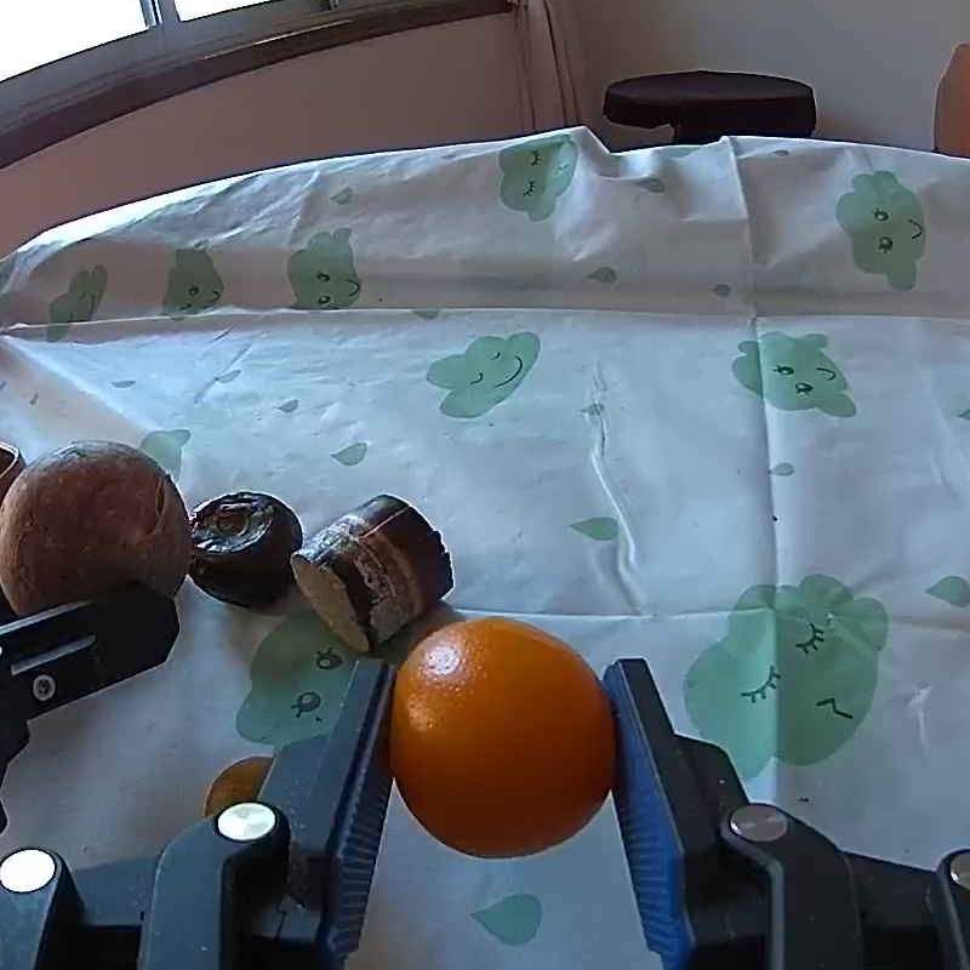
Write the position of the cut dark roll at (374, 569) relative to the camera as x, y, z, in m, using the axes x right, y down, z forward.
(-0.030, 0.020, 0.182)
